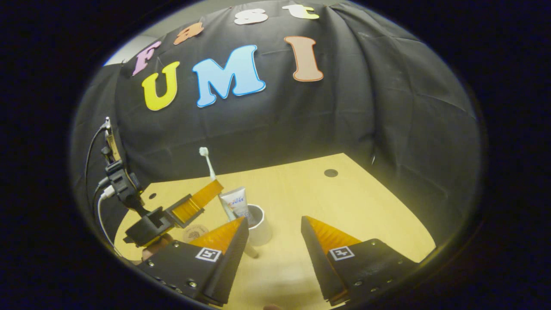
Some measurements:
light wooden desk pixel: (353, 215)
pixel of the white cup: (261, 227)
nearest to cam (the point at (306, 262)|the point at (234, 160)): the point at (306, 262)
the point at (237, 103) observed depth: 526 millimeters
